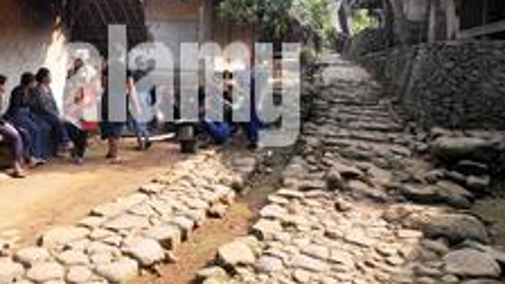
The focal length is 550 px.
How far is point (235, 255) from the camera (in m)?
5.018
